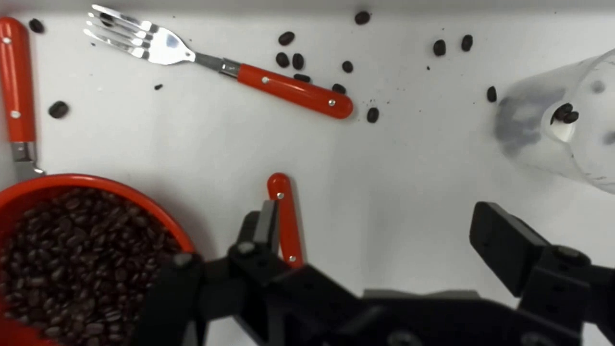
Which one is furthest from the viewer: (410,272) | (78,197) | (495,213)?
(410,272)

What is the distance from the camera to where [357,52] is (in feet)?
0.854

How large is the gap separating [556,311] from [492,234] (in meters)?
0.060

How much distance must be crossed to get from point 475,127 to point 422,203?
7.1cm

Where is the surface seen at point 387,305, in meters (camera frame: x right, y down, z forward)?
(0.021, 0.035, 0.092)

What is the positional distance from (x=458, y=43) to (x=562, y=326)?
23.1cm

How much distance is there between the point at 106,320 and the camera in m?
0.265

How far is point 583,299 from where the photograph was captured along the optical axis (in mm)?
90

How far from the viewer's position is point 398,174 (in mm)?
277

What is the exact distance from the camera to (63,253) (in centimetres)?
25.6

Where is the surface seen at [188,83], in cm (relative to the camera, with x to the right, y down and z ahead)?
(-8.7, -6.5, 25.9)

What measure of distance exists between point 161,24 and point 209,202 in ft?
0.436

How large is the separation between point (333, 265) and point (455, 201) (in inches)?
4.37

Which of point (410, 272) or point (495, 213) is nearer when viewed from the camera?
point (495, 213)

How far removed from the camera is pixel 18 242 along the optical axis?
0.807 ft

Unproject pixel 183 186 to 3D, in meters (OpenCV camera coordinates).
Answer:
(-0.095, 0.011, 0.272)

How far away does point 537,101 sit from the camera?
8.40 inches

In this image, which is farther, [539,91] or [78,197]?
[78,197]

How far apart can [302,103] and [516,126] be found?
0.482 feet

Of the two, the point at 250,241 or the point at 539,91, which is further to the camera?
the point at 539,91

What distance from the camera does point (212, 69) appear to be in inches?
10.02

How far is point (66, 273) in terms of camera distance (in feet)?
0.861

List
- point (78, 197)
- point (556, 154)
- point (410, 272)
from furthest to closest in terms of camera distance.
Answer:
point (410, 272) → point (78, 197) → point (556, 154)
